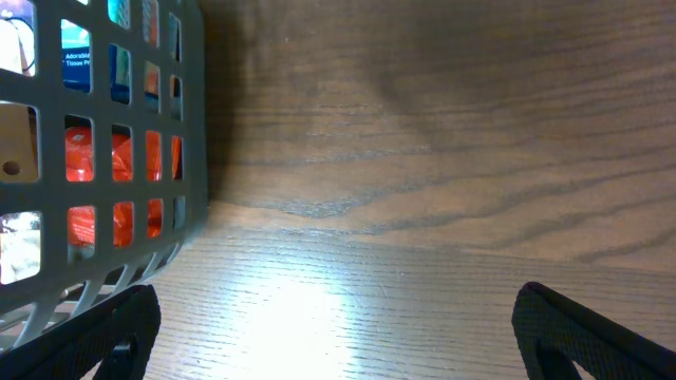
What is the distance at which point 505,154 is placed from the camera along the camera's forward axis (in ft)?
0.693

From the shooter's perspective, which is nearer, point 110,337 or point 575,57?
point 110,337

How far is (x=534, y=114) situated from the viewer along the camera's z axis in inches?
8.16

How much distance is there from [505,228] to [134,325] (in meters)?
0.205

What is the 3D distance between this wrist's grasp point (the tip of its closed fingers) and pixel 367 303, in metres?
0.146

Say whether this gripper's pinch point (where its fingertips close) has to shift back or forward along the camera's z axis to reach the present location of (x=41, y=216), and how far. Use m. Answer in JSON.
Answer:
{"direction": "forward", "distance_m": 0.023}

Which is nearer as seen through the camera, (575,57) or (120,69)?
(120,69)

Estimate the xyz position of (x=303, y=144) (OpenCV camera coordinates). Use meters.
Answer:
(-0.022, -0.031, 0.238)

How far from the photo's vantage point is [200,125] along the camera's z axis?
0.236m

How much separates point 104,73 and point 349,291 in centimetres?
18.5

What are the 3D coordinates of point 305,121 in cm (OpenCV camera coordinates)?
(-2.0, -4.6, 23.8)

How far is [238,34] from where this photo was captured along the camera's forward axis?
24.7 centimetres

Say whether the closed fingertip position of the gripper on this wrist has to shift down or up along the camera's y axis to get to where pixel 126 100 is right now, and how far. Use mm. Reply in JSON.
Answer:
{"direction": "up", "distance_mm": 78}

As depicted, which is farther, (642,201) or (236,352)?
(236,352)

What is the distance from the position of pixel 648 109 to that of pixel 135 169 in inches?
11.04

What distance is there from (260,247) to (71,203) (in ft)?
0.435

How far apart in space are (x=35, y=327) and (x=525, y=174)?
0.248m

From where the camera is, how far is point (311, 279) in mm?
240

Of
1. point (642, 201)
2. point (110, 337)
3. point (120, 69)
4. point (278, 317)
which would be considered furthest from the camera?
point (278, 317)

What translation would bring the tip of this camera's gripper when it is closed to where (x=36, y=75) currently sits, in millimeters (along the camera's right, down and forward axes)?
(-102, -74, 22)

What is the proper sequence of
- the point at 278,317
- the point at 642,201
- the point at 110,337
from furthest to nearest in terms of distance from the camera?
1. the point at 278,317
2. the point at 642,201
3. the point at 110,337

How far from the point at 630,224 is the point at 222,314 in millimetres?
273

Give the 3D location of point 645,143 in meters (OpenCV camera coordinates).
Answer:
(0.179, -0.026, 0.195)

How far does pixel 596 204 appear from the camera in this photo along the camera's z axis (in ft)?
0.661

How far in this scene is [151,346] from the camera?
0.255 feet

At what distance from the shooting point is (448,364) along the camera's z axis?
22.2 centimetres

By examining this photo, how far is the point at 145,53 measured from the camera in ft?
0.570
